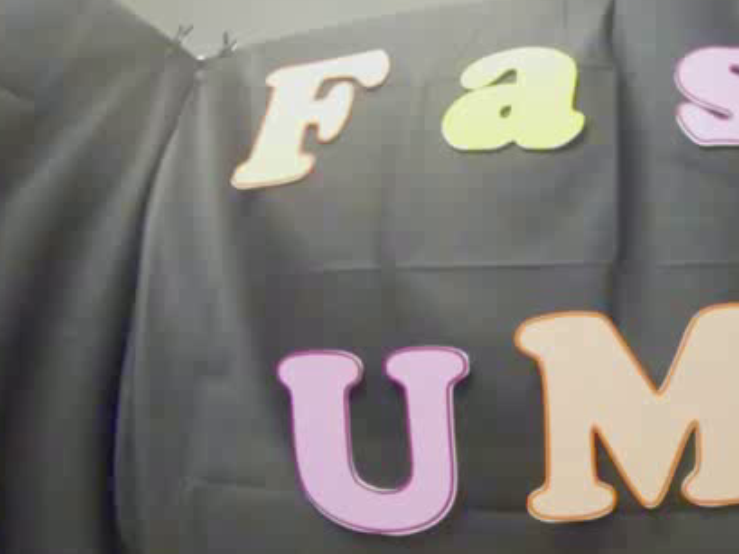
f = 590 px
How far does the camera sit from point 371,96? 94.9 cm
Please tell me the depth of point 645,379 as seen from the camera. 63.1 cm
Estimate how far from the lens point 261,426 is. 83.9 cm
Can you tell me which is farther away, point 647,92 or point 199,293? point 199,293
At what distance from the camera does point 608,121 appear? 76.3 cm
